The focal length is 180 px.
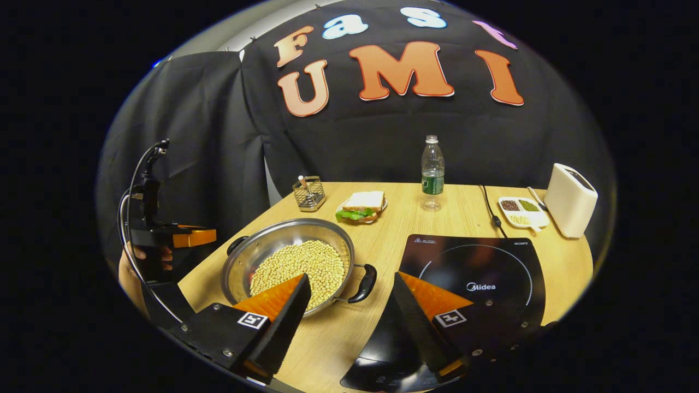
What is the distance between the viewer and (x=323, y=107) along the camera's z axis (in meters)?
0.62

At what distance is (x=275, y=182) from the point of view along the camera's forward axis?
0.94 m

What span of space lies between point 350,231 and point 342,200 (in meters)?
0.20

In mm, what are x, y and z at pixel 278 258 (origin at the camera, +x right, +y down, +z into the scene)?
(-153, 141, 326)

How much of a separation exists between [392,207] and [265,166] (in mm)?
740

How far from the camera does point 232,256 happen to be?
27.1 cm

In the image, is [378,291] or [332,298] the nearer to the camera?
[332,298]

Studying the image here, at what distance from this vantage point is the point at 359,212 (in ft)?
1.48

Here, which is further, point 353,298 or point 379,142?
point 379,142

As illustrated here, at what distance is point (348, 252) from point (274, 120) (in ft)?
2.57

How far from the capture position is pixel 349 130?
66.9 centimetres

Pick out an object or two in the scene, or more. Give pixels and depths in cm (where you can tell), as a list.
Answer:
- white toaster [570,199]
- divided dish [521,211]
- pot [262,245]: 33.0 cm
- plate [383,210]
- wire utensil holder [308,192]
- black induction cooktop [475,273]: 19.1 cm

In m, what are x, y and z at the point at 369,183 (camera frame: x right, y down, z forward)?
(0.079, -0.081, 0.730)

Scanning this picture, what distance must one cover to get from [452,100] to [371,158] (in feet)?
1.43

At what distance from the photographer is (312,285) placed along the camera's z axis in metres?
0.26

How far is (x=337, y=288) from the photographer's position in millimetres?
244

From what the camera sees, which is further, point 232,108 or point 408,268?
point 232,108

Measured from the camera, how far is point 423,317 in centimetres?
7.1
